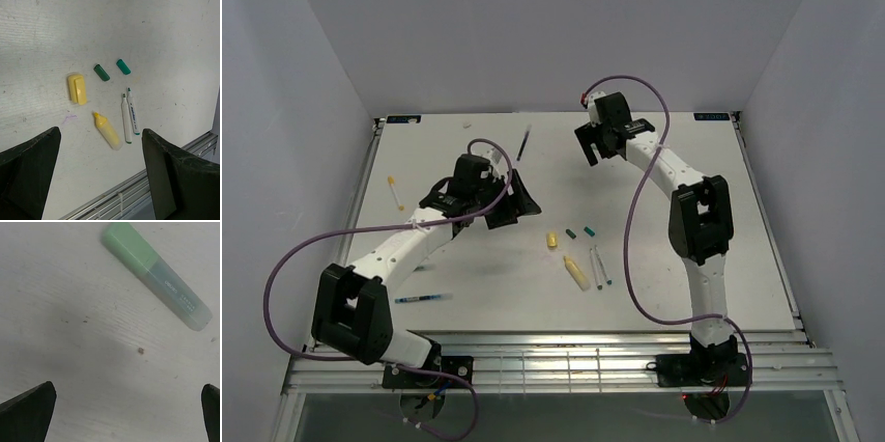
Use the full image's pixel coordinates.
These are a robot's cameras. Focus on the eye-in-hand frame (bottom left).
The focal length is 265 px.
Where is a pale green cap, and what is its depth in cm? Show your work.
Location: (125, 240)
Opposite edges: (108, 225), (150, 267)
Size in the image = sqrt((150 - 108)**2 + (267 - 225)**2) = 59 px
Physical size ~ 4.6 cm
Depth = focal length * physical size / size in the image = 265 * 4.6 / 59 = 20.7 cm
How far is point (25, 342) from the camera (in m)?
0.216
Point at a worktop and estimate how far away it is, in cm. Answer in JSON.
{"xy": [10, 309], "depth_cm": 20.9}
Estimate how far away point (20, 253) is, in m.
0.205
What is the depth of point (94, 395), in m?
0.238
